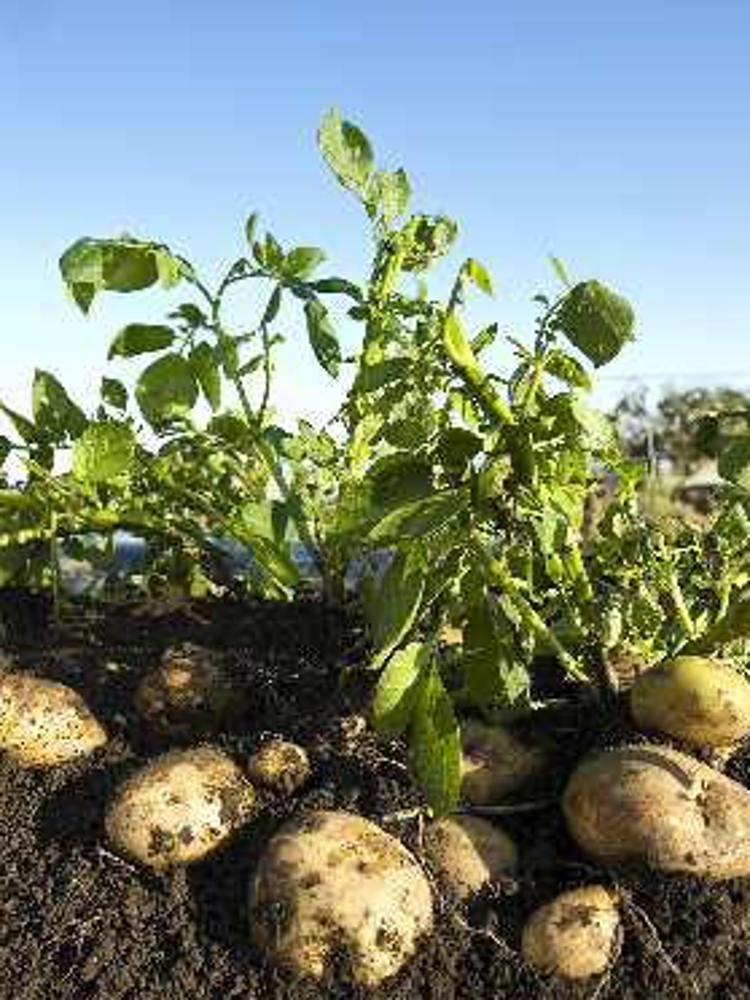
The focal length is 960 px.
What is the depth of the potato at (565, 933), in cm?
39.6
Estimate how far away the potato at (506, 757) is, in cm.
47.7
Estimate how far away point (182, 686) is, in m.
0.52
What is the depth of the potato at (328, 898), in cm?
40.0
